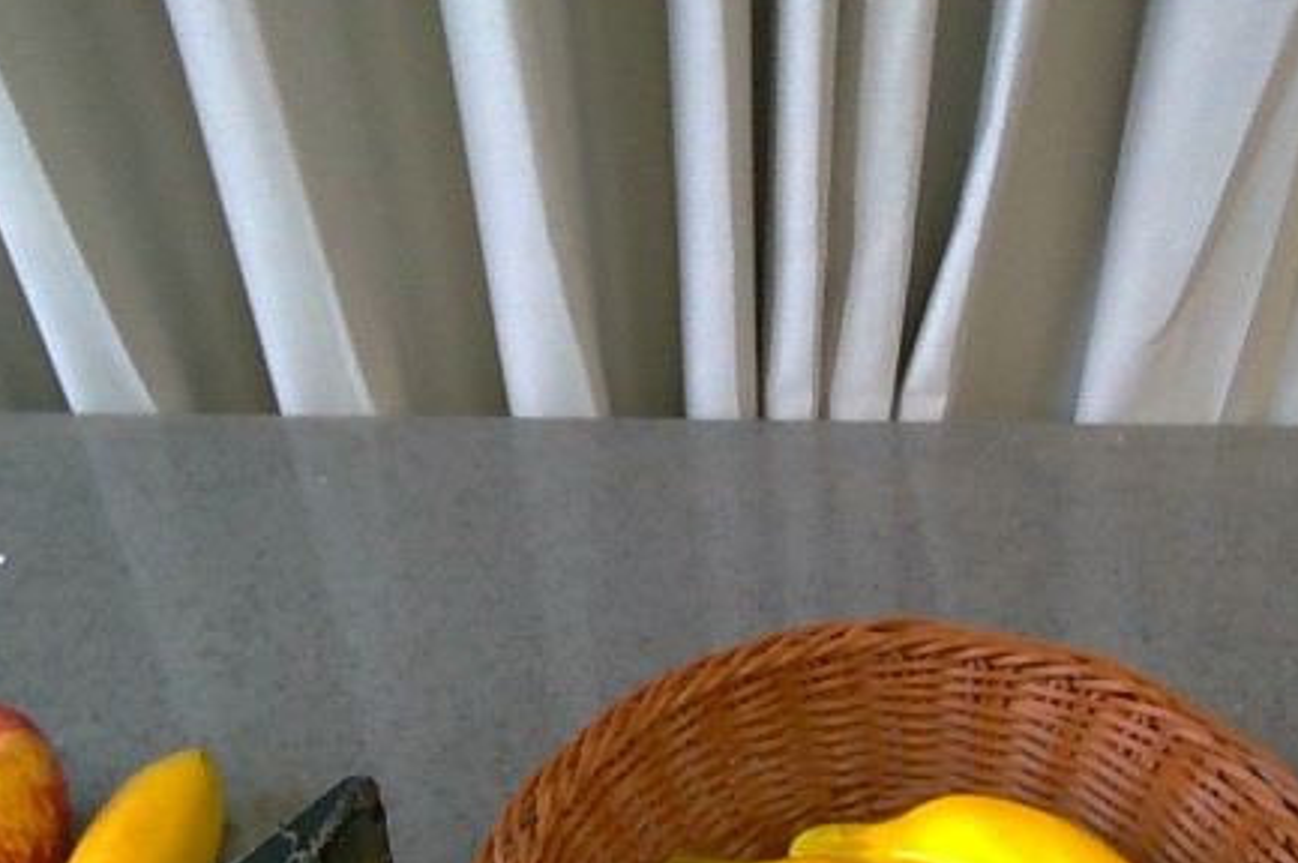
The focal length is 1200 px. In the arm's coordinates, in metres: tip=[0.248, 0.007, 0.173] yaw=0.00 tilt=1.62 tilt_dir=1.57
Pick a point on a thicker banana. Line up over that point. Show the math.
Thicker banana: at (145, 852)
Spot straight below the gripper: below the picture
Error right in the picture ≈ -0.207 m
Error up in the picture ≈ 0.200 m
Picture right, in the arm's axes = (cos(yaw), sin(yaw)) = (cos(0.00), sin(0.00)) = (1.000, 0.000)
Picture up, in the arm's axes = (-sin(yaw), cos(yaw)) = (0.000, 1.000)
Move = error right × picture right + error up × picture up = -0.207 × (1.000, 0.000) + 0.200 × (0.000, 1.000) = (-0.207, 0.200) m
Goal = tip + move = (0.248, 0.007) + (-0.207, 0.200) = (0.041, 0.207) m
Length of the move = √((-0.207)² + 0.200²) = 0.288 m
Already lined up (within 0.02 m)? 0.288 ≥ 0.02, so no
